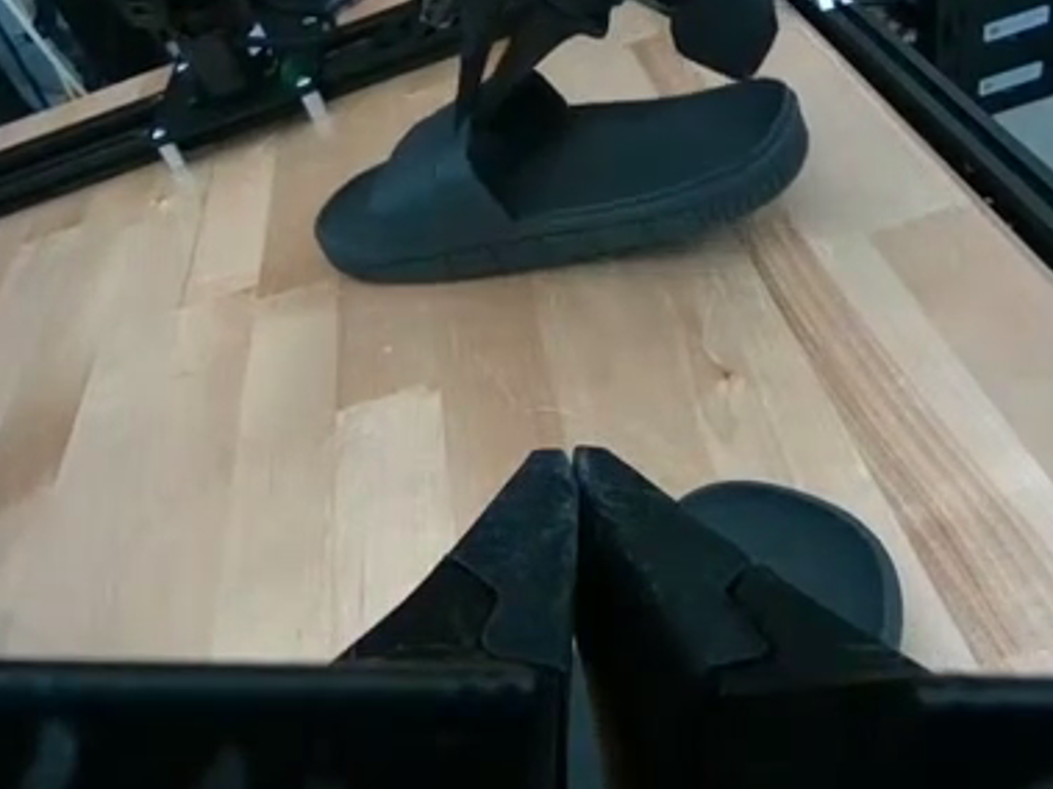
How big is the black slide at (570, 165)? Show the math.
Physical size ≈ 22.8 cm
Edges: (324, 211), (802, 122)
Apparent size = √((802 - 324)² + (211 - 122)²) = 486 px
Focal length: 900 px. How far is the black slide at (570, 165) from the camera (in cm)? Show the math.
Depth = focal length · physical size / apparent size = 900 · 22.8 / 486 = 42.2 cm
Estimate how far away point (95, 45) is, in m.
0.94
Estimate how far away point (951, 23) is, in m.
0.63
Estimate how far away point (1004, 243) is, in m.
0.34
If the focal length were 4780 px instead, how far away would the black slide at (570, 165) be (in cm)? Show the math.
Depth = focal length · physical size / apparent size = 4780 · 22.8 / 486 = 224.2 cm
